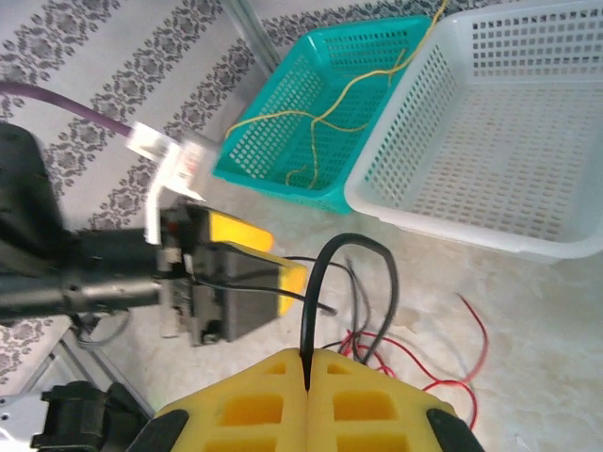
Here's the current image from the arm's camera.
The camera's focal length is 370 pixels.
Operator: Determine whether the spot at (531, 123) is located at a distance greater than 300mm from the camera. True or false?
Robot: True.
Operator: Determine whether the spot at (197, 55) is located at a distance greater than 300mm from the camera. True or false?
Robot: True.
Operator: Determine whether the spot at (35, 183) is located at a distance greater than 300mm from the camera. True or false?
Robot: False.
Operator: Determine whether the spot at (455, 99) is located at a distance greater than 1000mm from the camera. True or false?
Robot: False.
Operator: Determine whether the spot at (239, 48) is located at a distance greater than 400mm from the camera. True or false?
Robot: True.
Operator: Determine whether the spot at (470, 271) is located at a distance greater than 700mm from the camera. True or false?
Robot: False.
